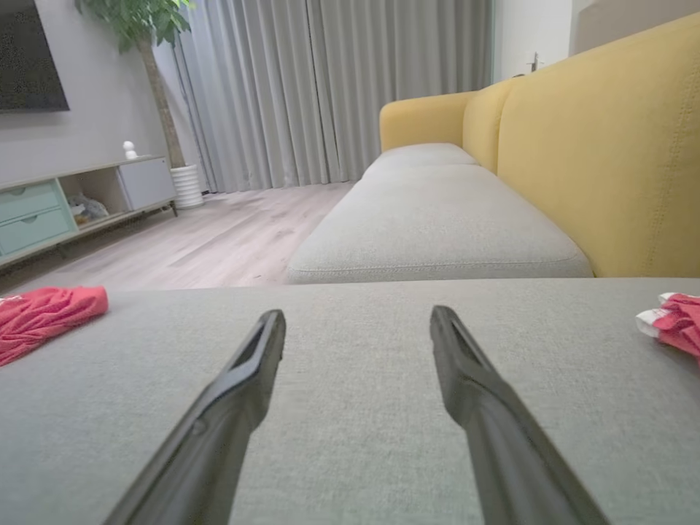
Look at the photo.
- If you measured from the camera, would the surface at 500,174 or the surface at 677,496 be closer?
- the surface at 677,496
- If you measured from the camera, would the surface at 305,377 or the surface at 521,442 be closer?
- the surface at 521,442
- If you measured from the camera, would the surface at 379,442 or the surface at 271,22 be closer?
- the surface at 379,442
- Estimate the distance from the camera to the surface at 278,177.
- approx. 157.8 inches
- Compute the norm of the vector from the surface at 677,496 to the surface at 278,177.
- approx. 160.9 inches
